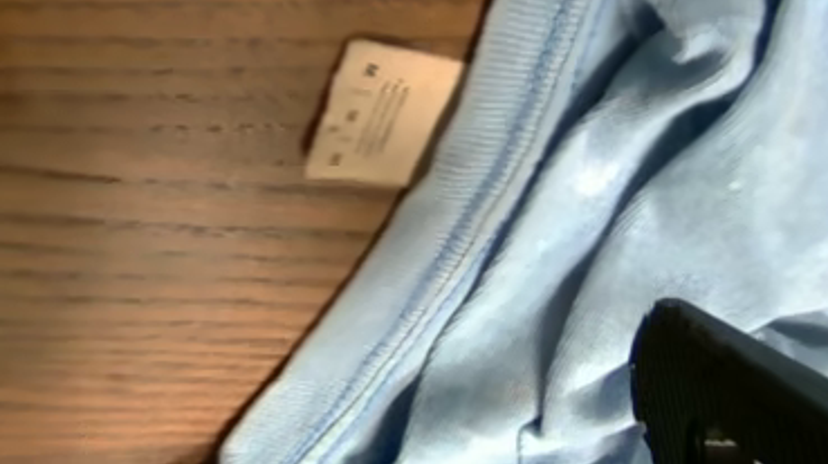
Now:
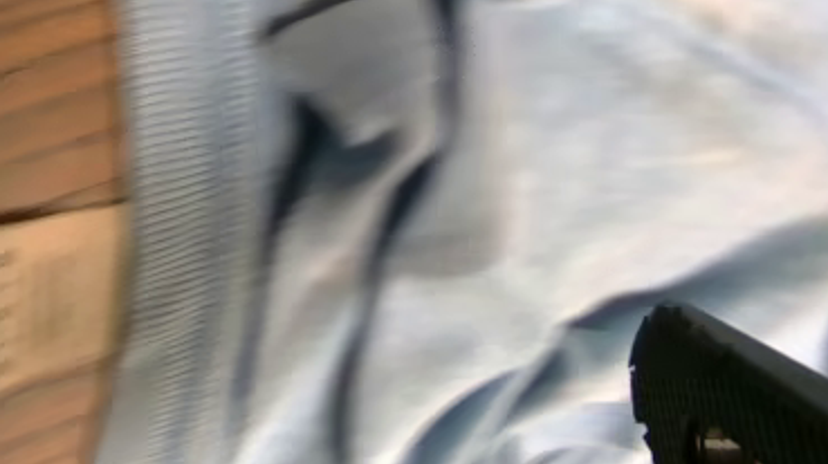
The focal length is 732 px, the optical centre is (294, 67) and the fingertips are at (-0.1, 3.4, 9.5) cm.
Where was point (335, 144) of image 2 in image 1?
[653, 58]
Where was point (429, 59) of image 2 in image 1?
[756, 10]
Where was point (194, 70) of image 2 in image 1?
out of view
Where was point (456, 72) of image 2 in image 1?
[772, 30]
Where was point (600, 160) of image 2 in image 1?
out of view
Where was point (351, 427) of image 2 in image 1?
[566, 330]
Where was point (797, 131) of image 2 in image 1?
out of view
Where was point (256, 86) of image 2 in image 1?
out of view
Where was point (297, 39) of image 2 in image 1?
out of view
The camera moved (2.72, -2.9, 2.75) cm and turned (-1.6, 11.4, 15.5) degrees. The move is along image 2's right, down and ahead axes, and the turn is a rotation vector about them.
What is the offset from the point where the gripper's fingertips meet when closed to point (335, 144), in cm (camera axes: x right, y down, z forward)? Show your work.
Same point in image 1: (653, 58)
Lens distortion: small
Without the rotation = (653, 58) rotated by (1.6, -11.4, -15.5) degrees = (472, -31)
Disparity in y = -31 - 144 = -175 px
Pixels from centre = -31 - 67 = -98 px
Depth = (focal length * move down - pixels from centre * move ahead) / disparity = (732 * (-2.9) - (-98) * 2.75) / (-175) = (-2122.8 - (-269.5)) / (-175) = -1853.3 / (-175) = 10.6 cm
Right of the camera = (x - centre x) * depth / focal length = (335 - 294) * 10.6 / 732 = 0.6 cm
Down from the camera = (y - centre y) * depth / focal length = (144 - 67) * 10.6 / 732 = 1.1 cm
From the fingertips = (right, down, depth) - fingertips = (0.6, 1.1, 10.6) - (-0.1, 3.4, 9.5) = (0.7, -2.3, 1.1) cm
Would closing now pinch that exact spot? no
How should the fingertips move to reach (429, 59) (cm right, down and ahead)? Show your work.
Same point in image 1: (756, 10)
Lens distortion: small
Without the rotation = (756, 10) rotated by (1.6, -11.4, -15.5) degrees = (545, -97)
Disparity in y = -97 - 59 = -156 px
Pixels from centre = -97 - 67 = -164 px
Depth = (focal length * move down - pixels from centre * move ahead) / disparity = (732 * (-2.9) - (-164) * 2.75) / (-156) = (-2122.8 - (-451)) / (-156) = -1671.8 / (-156) = 10.7 cm
Right of the camera = (x - centre x) * depth / focal length = (429 - 294) * 10.7 / 732 = 2.0 cm
Down from the camera = (y - centre y) * depth / focal length = (59 - 67) * 10.7 / 732 = -0.1 cm
From the fingertips = (right, down, depth) - fingertips = (2.0, -0.1, 10.7) - (-0.1, 3.4, 9.5) = (2.1, -3.5, 1.2) cm
Would closing now pinch that exact spot? no
